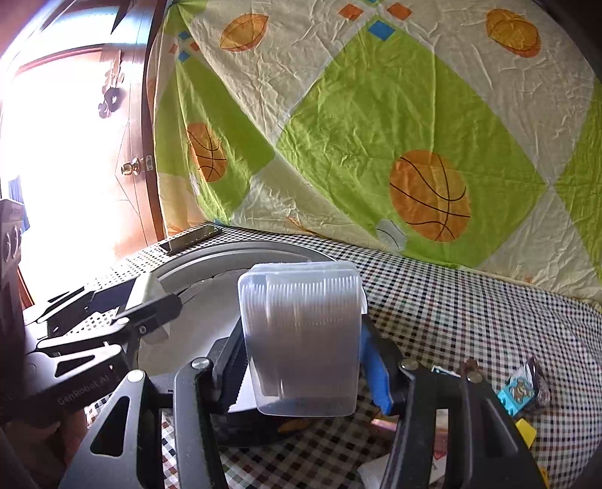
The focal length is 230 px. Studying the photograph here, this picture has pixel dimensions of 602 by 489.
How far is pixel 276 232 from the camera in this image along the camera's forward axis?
1.756 ft

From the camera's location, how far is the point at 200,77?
41.4 cm

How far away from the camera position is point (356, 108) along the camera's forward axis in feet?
1.05

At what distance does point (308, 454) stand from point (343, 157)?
41.9 cm

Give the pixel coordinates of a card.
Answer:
[517,395]

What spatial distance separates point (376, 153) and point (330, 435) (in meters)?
0.39

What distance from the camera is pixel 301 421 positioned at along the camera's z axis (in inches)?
5.61

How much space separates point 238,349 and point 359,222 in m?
0.40

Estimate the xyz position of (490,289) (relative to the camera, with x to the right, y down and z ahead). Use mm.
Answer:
(338, 55, 315)

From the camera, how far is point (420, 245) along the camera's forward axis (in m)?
0.40

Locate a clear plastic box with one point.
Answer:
[301,339]

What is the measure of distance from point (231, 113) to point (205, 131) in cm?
8.4

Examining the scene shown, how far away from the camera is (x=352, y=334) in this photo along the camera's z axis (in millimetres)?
92

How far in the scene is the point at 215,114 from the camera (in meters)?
0.45

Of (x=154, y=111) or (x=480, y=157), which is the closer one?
(x=480, y=157)

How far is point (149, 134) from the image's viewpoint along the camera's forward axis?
548 mm

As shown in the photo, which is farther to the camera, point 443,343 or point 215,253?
point 215,253

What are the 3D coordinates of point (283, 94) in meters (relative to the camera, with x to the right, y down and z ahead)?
(-0.038, -0.315, 0.362)

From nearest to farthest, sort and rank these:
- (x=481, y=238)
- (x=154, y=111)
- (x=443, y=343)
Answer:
(x=443, y=343)
(x=481, y=238)
(x=154, y=111)
